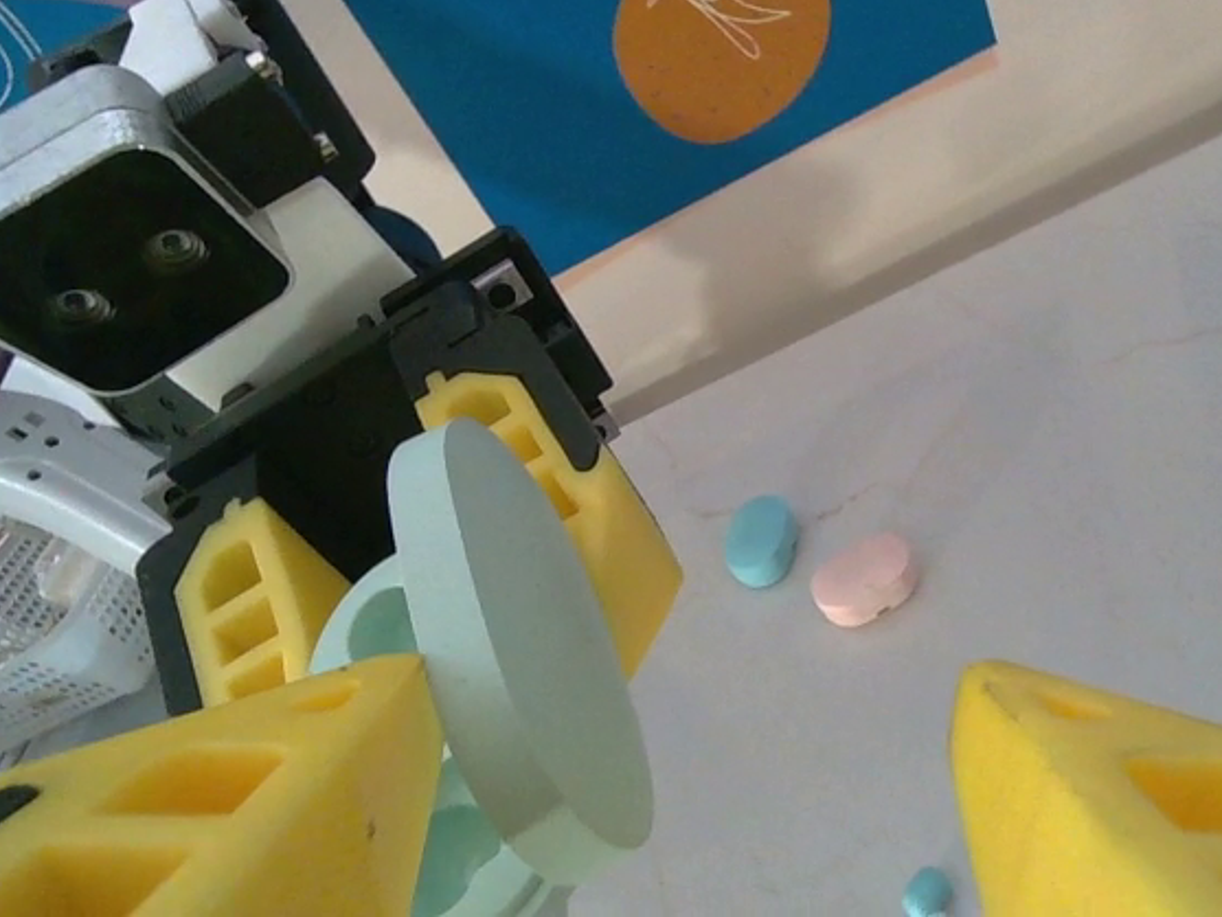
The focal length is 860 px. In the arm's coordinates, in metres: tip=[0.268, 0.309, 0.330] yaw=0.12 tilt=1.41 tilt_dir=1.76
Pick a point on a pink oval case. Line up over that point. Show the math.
Pink oval case: pixel (865, 580)
Going straight down, the gripper lands: below the image
Error right in the image ≈ -0.034 m
Error up in the image ≈ 0.266 m
Image right, in the arm's axes = (cos(yaw), sin(yaw)) = (cos(0.12), sin(0.12)) = (0.993, 0.120)
Image up, in the arm's axes = (-sin(yaw), cos(yaw)) = (-0.120, 0.993)
Move = error right × image right + error up × image up = -0.034 × (0.993, 0.120) + 0.266 × (-0.120, 0.993) = (-0.066, 0.260) m
Target = tip + move = (0.268, 0.309) + (-0.066, 0.260) = (0.202, 0.569) m
Distance to move = √((-0.066)² + 0.260²) = 0.268 m
Lined up before the move (within 0.02 m)? 0.268 ≥ 0.02, so no
